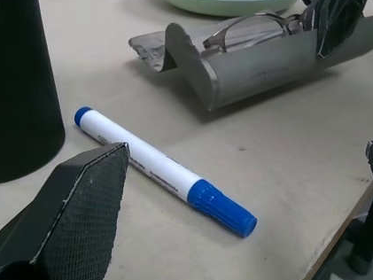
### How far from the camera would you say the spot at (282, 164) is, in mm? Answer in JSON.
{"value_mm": 181}

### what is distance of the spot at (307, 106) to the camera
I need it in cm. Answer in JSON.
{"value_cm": 22.5}

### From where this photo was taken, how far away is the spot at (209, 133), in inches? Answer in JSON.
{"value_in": 8.0}

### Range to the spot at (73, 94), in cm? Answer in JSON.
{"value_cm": 24.4}

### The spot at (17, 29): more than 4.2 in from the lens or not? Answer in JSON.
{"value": true}

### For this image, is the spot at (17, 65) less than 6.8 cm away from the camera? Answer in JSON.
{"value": false}

